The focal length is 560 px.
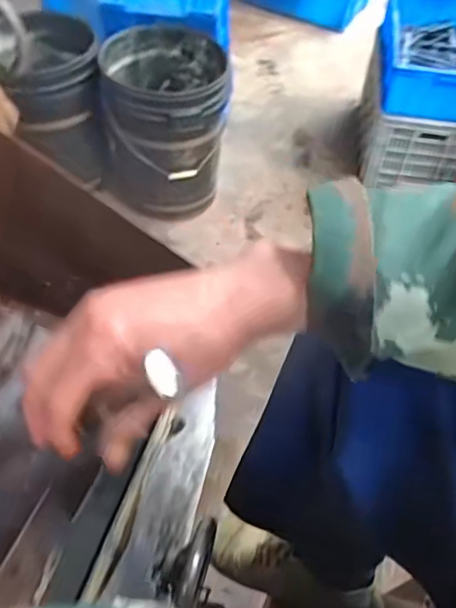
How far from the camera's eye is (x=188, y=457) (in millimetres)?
597

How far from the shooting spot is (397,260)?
302mm

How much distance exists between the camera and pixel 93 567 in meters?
0.42

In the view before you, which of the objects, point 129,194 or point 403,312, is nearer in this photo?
point 403,312

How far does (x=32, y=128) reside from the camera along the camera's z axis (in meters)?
1.75

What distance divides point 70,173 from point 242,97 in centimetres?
88.7

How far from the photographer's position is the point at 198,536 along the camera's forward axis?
527mm

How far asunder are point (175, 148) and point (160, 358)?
5.051ft

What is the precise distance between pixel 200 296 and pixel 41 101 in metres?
1.57

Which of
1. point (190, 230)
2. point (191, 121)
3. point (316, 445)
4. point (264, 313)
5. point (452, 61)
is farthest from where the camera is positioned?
point (452, 61)

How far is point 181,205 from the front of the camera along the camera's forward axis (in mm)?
1965

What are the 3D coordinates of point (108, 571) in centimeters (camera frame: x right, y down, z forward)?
(-10.1, 22.5, 43.6)

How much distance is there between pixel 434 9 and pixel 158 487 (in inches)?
83.20

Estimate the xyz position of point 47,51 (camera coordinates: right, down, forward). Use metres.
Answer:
(-0.605, -0.820, 2.023)

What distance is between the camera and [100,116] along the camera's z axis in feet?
5.85

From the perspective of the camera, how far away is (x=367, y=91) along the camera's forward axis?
7.827 ft

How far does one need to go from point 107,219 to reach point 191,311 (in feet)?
0.73

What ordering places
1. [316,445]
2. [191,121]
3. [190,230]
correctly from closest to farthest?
[316,445] → [191,121] → [190,230]

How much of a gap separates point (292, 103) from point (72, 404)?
2.32 m

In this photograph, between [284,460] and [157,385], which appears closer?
[157,385]

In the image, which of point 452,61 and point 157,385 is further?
point 452,61

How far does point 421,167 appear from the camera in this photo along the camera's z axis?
198.0 cm

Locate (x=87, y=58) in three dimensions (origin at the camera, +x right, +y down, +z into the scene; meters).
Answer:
(-0.407, -0.686, 1.739)
